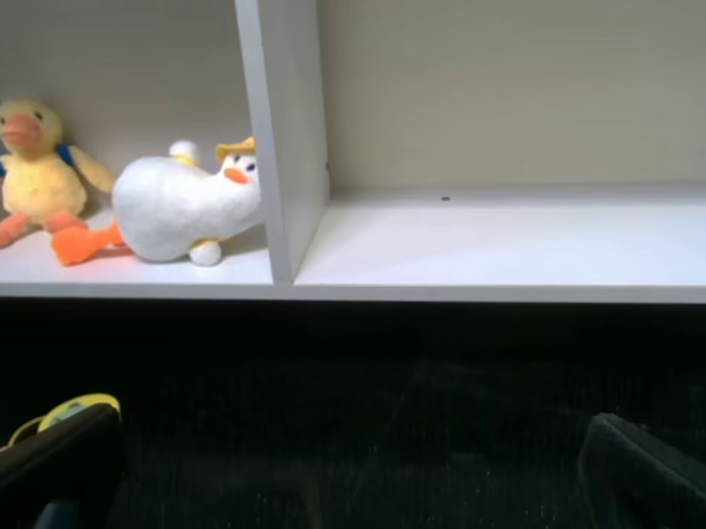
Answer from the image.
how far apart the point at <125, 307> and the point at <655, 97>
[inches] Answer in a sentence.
As the crow flies, the point at <125, 307> to the point at <655, 97> is 20.3 inches.
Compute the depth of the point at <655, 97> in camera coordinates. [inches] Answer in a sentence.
The camera's distance to the point at <655, 97> comes out to 15.8 inches.
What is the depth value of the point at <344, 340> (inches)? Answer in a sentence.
The z-distance from the camera to the point at <344, 340> is 16.1 inches.
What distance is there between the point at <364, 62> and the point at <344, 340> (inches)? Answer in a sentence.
The point at <364, 62> and the point at <344, 340> are 9.4 inches apart.
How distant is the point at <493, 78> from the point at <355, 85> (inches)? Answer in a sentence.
A string stretched from the point at <355, 85> to the point at <493, 78> would measure 4.7 inches.
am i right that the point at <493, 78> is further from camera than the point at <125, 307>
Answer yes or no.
no
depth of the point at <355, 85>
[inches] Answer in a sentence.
The camera depth at the point at <355, 85> is 16.7 inches.
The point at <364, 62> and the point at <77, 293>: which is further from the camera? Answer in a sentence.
In this photo, of the point at <364, 62> and the point at <77, 293>, the more distant one is the point at <364, 62>.
